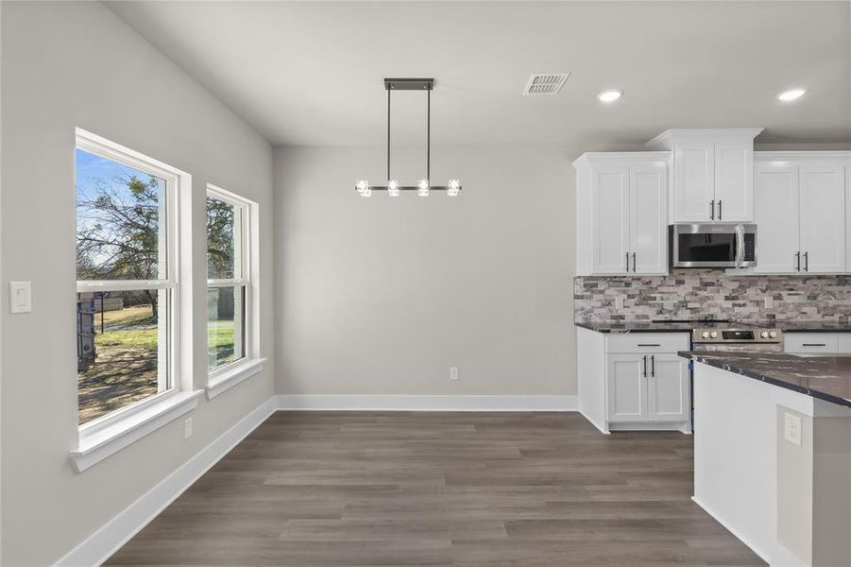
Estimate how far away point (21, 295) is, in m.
1.758
